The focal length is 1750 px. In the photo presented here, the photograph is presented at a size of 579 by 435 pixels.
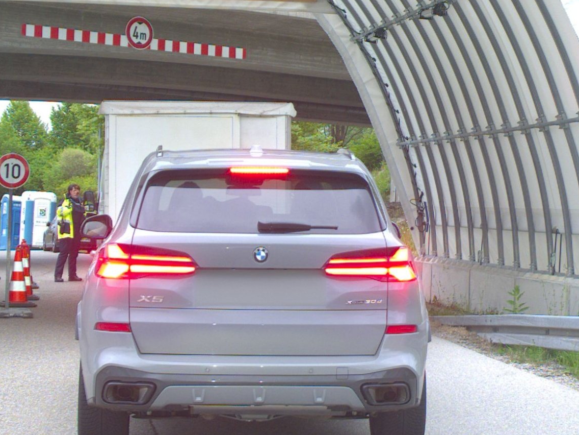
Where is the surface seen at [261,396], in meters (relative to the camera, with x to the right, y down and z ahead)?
(-0.15, 0.92, 9.10)

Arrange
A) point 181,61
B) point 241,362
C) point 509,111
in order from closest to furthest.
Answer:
point 241,362
point 509,111
point 181,61

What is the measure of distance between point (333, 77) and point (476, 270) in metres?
26.2

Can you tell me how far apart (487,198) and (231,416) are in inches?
614

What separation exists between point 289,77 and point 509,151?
26398 millimetres

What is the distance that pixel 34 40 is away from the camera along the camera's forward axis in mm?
38445

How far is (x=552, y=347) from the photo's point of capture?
1637cm

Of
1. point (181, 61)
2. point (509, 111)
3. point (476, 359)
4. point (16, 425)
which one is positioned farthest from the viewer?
point (181, 61)

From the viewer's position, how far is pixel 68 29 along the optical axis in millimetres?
38802

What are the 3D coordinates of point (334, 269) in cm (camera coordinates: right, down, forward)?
(24, 27, 923)

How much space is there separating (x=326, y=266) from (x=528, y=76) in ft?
40.0

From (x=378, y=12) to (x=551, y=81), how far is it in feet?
19.7

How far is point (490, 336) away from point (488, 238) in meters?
5.93

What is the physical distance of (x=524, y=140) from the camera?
21954mm

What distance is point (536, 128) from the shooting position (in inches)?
824

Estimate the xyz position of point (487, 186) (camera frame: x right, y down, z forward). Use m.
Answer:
(2.75, -0.43, 24.28)

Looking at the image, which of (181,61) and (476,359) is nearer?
(476,359)

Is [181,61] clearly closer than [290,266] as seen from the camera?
No

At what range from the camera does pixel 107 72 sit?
4538 cm

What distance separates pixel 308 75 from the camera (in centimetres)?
4921

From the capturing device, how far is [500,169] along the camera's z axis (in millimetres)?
23363

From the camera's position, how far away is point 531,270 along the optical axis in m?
22.4

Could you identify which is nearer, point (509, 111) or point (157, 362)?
point (157, 362)
